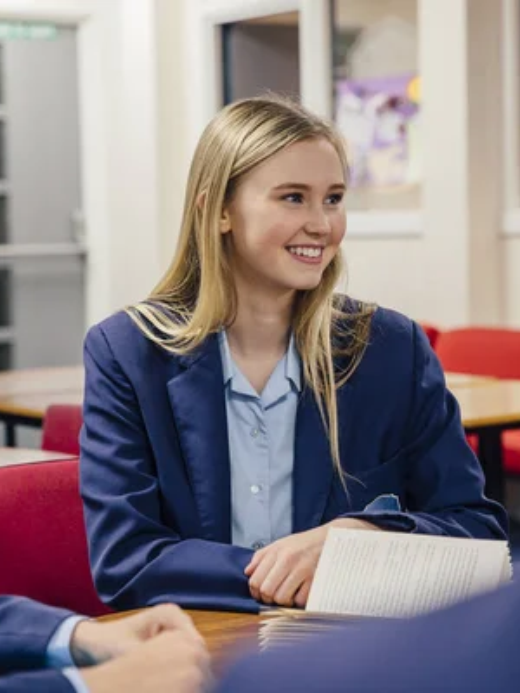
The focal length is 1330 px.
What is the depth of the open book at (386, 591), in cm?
174.4
